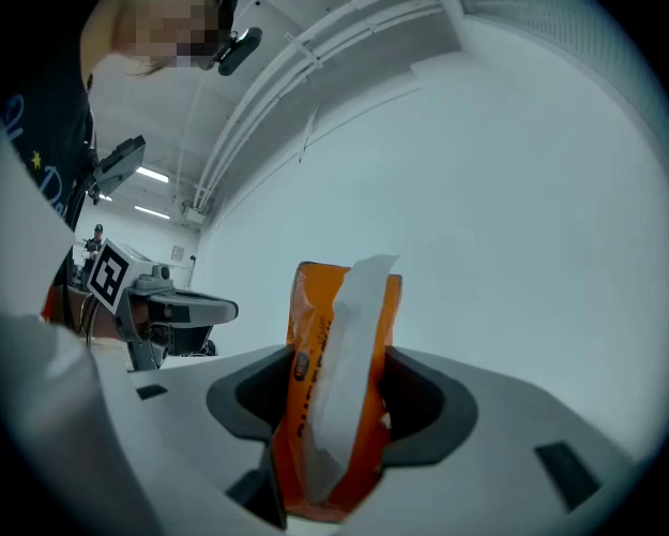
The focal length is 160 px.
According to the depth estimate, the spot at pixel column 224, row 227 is 81.0 inches from the camera.
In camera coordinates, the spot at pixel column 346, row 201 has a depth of 28.1 inches.
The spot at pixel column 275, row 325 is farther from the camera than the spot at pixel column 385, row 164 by 10.2 inches.
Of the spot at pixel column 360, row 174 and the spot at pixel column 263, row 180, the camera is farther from the spot at pixel column 263, row 180.
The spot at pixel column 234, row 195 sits 83.8 inches from the camera.
